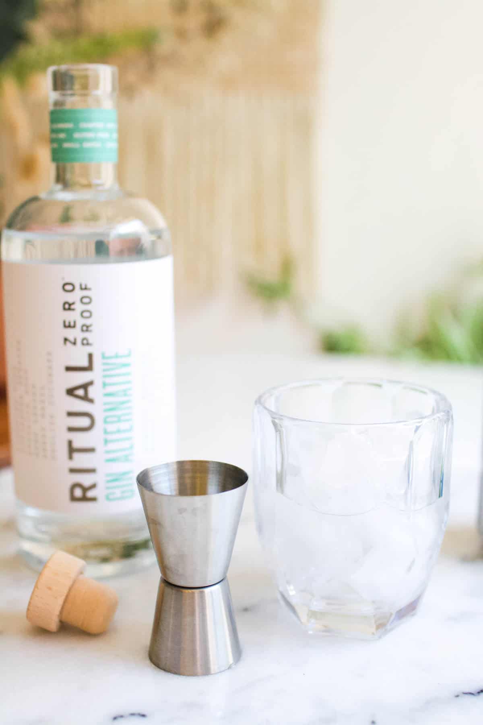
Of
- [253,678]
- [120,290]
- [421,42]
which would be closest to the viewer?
[253,678]

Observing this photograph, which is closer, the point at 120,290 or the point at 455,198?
the point at 120,290

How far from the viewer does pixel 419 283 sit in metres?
2.33

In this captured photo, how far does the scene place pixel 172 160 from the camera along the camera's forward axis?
7.80ft

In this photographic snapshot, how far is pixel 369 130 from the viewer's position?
2.29 meters

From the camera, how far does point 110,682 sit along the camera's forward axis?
0.39 m

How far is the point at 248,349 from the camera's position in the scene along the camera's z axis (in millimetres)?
2533

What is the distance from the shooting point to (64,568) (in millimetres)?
433

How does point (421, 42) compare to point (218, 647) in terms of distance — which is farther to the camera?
point (421, 42)

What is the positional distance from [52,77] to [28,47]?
2.26m

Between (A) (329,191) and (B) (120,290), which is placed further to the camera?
(A) (329,191)

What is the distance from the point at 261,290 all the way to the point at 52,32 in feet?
3.59

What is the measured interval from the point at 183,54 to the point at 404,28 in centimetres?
68

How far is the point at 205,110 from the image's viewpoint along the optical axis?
2.37m

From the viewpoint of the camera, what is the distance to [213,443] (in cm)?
78

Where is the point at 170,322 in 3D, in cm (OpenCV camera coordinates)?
(-5, -3, 52)

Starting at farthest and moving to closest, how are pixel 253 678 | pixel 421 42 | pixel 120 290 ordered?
pixel 421 42, pixel 120 290, pixel 253 678

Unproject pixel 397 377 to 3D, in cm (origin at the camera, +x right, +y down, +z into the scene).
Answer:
(21, 2, 100)

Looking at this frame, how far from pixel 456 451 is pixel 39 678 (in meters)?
0.49

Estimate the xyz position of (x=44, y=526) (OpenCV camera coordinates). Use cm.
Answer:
(-13, 11, 52)

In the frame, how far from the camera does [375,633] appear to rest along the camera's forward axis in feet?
1.40

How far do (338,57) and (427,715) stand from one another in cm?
219

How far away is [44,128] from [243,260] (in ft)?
2.55
